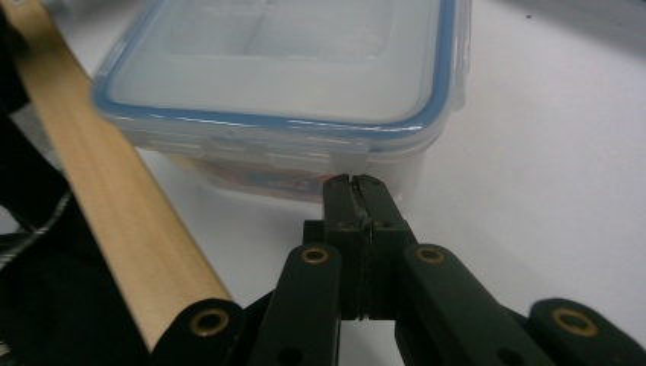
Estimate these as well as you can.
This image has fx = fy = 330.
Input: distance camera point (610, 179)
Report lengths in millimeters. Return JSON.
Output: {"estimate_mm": 139}
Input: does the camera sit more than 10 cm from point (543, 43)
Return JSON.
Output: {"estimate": true}
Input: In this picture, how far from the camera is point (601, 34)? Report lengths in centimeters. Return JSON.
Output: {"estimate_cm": 17.3}
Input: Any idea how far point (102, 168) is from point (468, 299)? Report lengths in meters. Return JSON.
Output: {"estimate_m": 0.220}
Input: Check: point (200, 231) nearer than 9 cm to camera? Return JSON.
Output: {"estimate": false}
